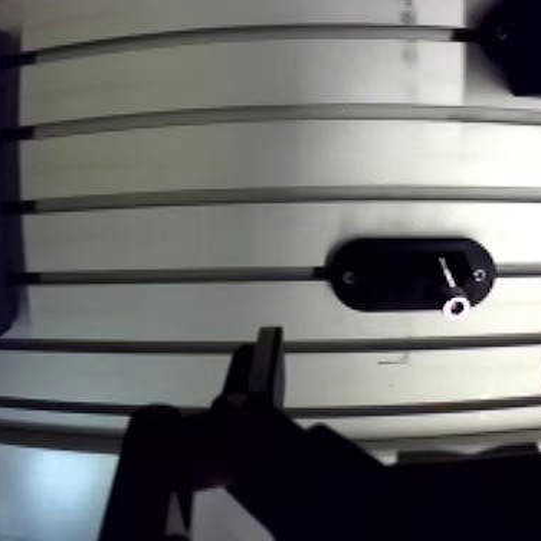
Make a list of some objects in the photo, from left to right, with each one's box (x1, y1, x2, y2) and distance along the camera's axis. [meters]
- black oval plate: [328, 237, 495, 312], 0.336 m
- silver metal ring: [442, 296, 472, 319], 0.302 m

